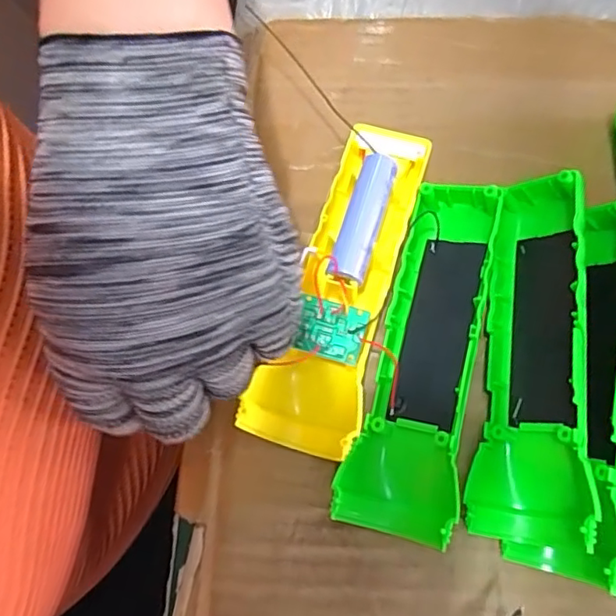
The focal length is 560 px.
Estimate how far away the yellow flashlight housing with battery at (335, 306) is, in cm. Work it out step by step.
Edges: (396, 131), (291, 450)
True span ≈ 15.8 cm
Apparent span = √((396 − 291)² + (450 − 131)²) = 336 px
Depth = focal length × true span / apparent span = 560 × 15.8 / 336 = 26.3 cm
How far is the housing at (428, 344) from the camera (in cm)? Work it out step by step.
Edges: (437, 183), (391, 535)
True span ≈ 16.3 cm
Apparent span = √((437 − 391)² + (535 − 183)²) = 355 px
Depth = focal length × true span / apparent span = 560 × 16.3 / 355 = 25.7 cm
